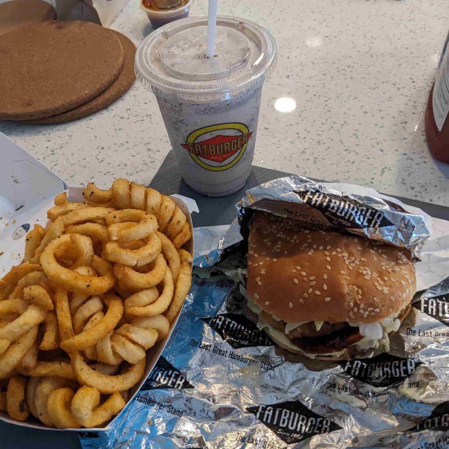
Input: Based on this photo, what's the distance between the plastic cup located at (208, 96) and the burger patty located at (318, 337)? Answer in cm.
Output: 17.7 cm
Input: Would you say the burger patty located at (318, 337) sits under 55 cm away from the camera? Write 1 for yes and 0 for no.
Output: 1
Input: Work out how far the spot at pixel (304, 381) is from the camera's viewpoint. Answer in cm.
Output: 37.0 cm
Input: please estimate depth for the hamburger located at (326, 288)
Answer in cm.
Output: 36.0 cm
Input: Depth estimate for the plastic cup located at (208, 96), please. Answer in cm.
Output: 36.8 cm
Input: So how far away from us is the clear plastic dome lid located at (199, 72) in this picture? Answer in cm.
Output: 37.2 cm
Input: Which is nearer to the camera, would you say: the spot at pixel (299, 331) or the spot at pixel (109, 111)?
Output: the spot at pixel (299, 331)
Input: What's the range from the camera to the spot at pixel (157, 50)? Answer in cm.
Output: 39.9 cm
